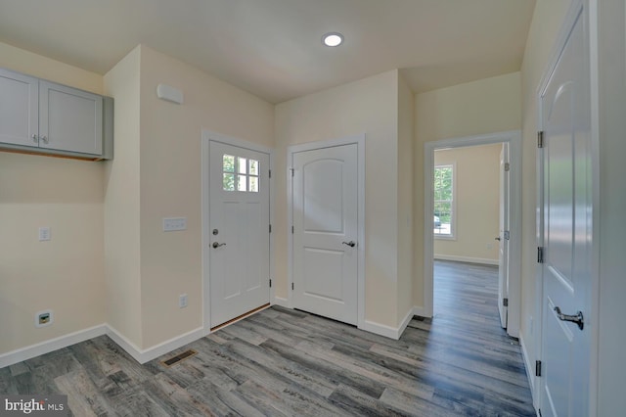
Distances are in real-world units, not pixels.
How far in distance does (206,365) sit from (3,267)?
1.89m

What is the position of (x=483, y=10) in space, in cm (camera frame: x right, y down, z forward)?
(120, -139, 183)

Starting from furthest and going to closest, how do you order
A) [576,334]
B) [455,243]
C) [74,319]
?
[455,243], [74,319], [576,334]

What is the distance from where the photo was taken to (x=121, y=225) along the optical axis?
244 cm

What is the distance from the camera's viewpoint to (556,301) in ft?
4.42

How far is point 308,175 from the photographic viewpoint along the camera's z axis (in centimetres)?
322

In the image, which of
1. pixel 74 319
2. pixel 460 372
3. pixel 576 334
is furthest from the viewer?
pixel 74 319

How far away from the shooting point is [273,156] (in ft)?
11.5

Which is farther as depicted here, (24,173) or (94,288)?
(94,288)

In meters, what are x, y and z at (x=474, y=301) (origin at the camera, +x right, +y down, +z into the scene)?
(2.27, 1.30, 3.66)

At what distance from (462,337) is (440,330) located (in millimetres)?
207

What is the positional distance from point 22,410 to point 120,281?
1.00 metres

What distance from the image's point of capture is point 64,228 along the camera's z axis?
2.49 meters

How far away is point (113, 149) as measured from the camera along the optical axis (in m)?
2.52

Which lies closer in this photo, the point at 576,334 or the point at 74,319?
the point at 576,334

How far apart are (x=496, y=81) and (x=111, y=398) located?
437cm

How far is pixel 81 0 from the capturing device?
5.69ft

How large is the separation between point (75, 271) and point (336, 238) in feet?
8.71

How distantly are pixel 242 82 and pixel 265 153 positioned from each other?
859 millimetres

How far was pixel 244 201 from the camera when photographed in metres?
3.14

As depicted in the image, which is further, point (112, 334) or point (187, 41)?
point (112, 334)

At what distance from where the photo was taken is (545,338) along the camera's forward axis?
156cm

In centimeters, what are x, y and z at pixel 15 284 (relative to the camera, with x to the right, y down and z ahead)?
(-256, 65, 224)
